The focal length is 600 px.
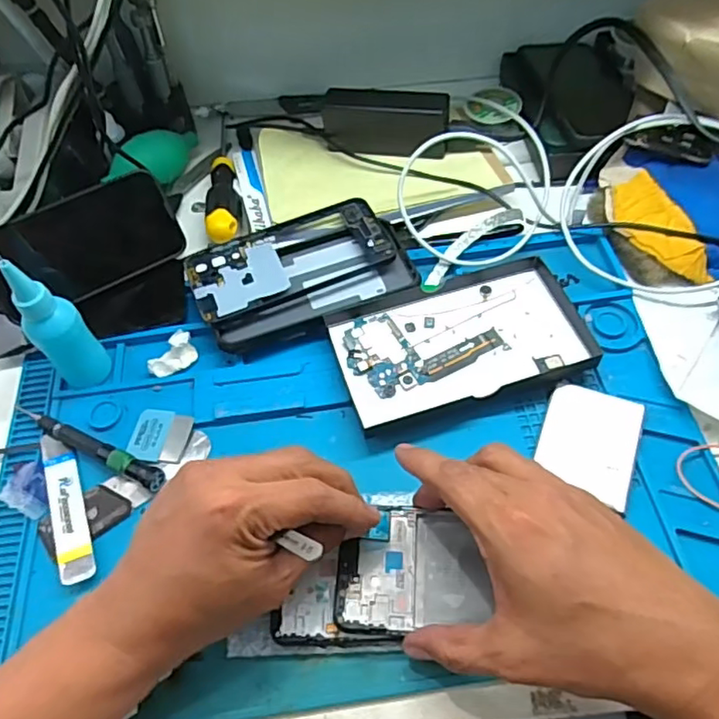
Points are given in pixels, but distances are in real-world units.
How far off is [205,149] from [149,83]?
0.307 feet

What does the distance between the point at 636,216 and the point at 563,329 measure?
127 mm

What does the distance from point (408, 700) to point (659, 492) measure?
0.202 metres

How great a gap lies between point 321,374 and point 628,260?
0.877 feet

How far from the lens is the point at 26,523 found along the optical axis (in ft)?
1.293

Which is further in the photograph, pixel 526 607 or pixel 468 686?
pixel 468 686

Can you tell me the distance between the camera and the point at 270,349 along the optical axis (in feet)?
1.516

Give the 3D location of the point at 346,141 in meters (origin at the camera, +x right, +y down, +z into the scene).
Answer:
(-0.012, -0.207, 0.567)

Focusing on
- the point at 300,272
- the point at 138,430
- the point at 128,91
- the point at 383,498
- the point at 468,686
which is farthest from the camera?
the point at 128,91

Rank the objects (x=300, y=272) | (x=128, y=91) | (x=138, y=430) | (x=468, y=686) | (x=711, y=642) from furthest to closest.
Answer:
(x=128, y=91) → (x=300, y=272) → (x=138, y=430) → (x=468, y=686) → (x=711, y=642)

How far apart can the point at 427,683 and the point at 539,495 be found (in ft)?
0.435

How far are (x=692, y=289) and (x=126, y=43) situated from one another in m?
0.522

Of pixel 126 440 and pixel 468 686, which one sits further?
pixel 126 440

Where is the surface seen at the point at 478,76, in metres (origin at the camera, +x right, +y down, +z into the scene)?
(0.131, -0.311, 0.658)

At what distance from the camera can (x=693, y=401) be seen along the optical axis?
0.408 meters

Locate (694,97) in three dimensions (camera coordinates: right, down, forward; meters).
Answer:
(0.283, -0.221, 0.504)

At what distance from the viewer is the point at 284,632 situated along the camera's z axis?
0.343 meters

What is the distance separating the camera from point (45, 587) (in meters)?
0.371

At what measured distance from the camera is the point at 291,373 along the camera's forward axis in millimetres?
447

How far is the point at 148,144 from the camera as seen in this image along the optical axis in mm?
549

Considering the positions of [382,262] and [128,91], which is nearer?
[382,262]

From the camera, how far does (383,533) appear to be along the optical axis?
14.36 inches

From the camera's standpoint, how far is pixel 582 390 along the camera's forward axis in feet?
1.383
